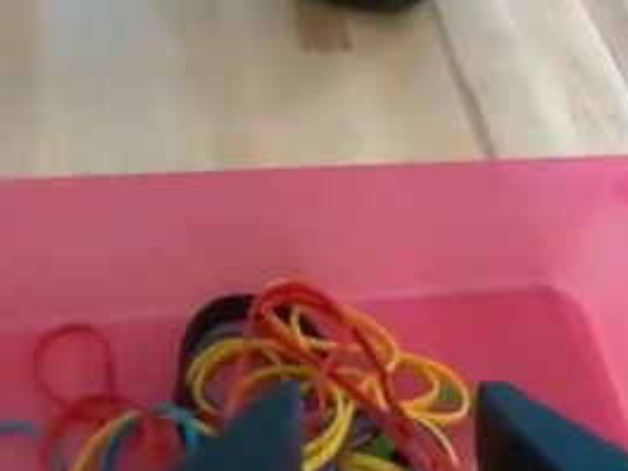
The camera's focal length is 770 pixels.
Operator: Is it the spot at (115,260) or the spot at (217,153) that's closer to the camera? Reply in plain English.
Robot: When the spot at (115,260) and the spot at (217,153) are compared by distance to the camera, the closer is the spot at (115,260).
Operator: Please report the distance between the lens and the spot at (553,3). Reply in plain English.
Robot: The spot at (553,3) has a depth from the camera of 397 millimetres.
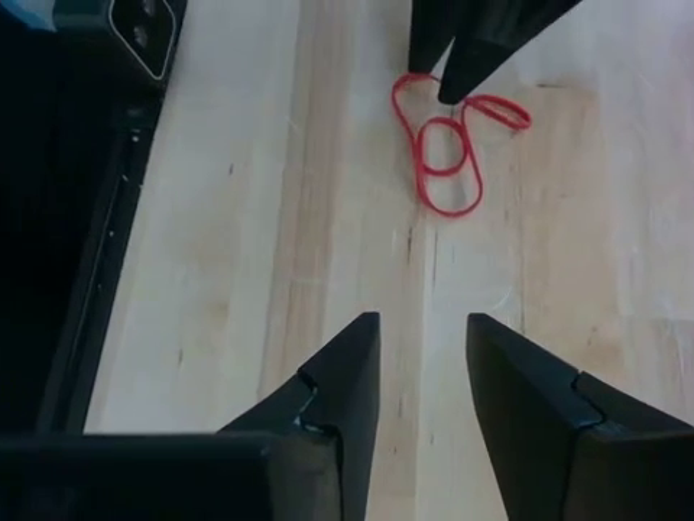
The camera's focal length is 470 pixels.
Operator: Is it the spot at (376,300) or the spot at (201,57) that's closer to the camera? Reply in plain English.
Robot: When the spot at (376,300) and the spot at (201,57) are compared by distance to the camera, the closer is the spot at (376,300).
Operator: Please report the distance between the lens and the spot at (249,227). Reply in plain English.
Robot: The spot at (249,227) has a depth from the camera of 230 millimetres.
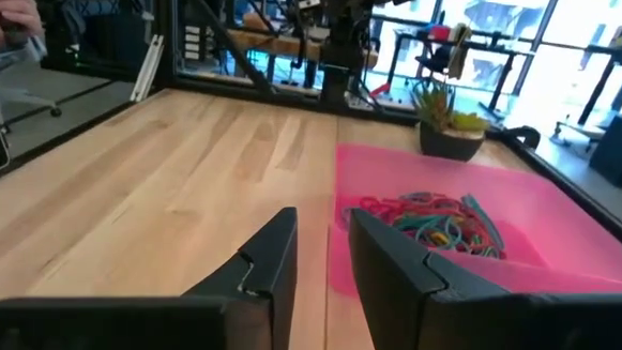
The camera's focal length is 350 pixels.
Operator: Is it the spot at (469,230) or the spot at (400,135) that's closer to the camera? Reply in plain English.
Robot: When the spot at (469,230) and the spot at (400,135) are compared by distance to the camera, the closer is the spot at (469,230).
Operator: Please report the distance between the lens and the spot at (517,112). Reply in plain English.
Robot: The spot at (517,112) has a depth from the camera of 4201 millimetres.
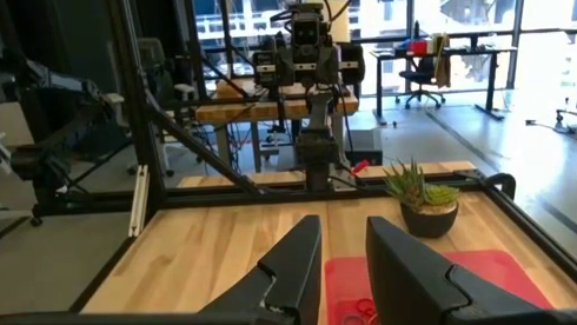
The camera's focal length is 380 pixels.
Operator: Is it the spot at (522,74) or the spot at (525,192) that's closer to the camera? Reply in plain English.
Robot: When the spot at (522,74) and the spot at (525,192) are compared by distance to the camera, the closer is the spot at (525,192).
Operator: Please report the distance between the lens and the spot at (491,192). Reply in plain English.
Robot: The spot at (491,192) has a depth from the camera of 790 millimetres.
